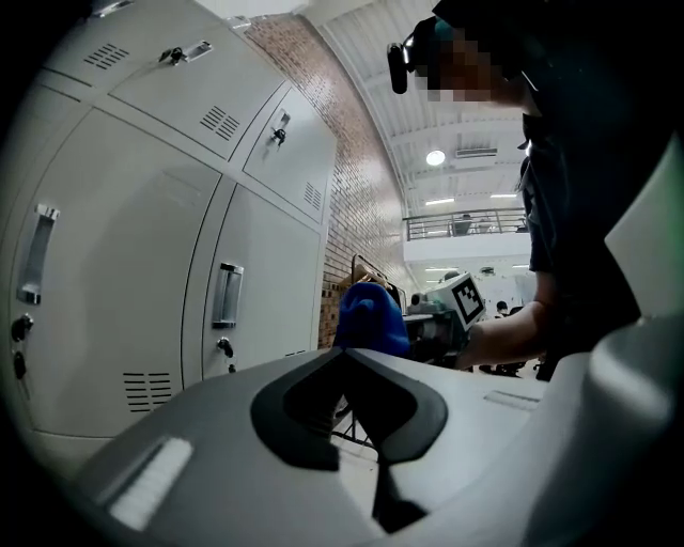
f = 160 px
Give me the depth of the spot at [221, 360]. Use meters. Answer: 0.21
Camera-wise, the spot at [300, 136] or the spot at [417, 203], which is closer? Answer: spot at [300, 136]
Please compute the straight-line distance between the spot at [221, 360] and the spot at [295, 324]. Use meters. Answer: 0.18
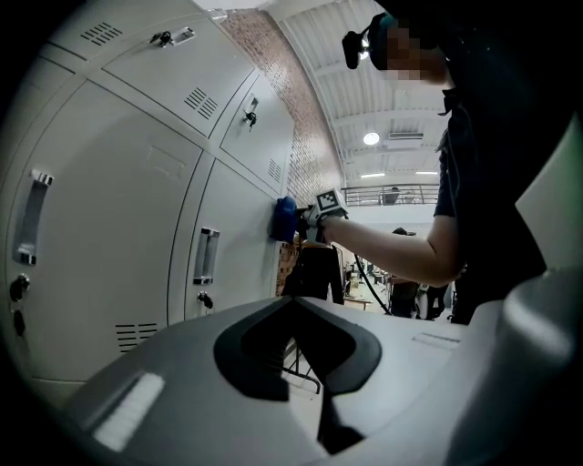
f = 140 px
Give me the depth of the spot at [206, 167]. Use meters. Answer: 0.23
Camera-wise, the spot at [315, 175] or the spot at [363, 181], which is closer? Answer: spot at [315, 175]
Please compute the straight-line distance between the spot at [250, 202] and the spot at [206, 167]. Use meters. Answer: 0.14
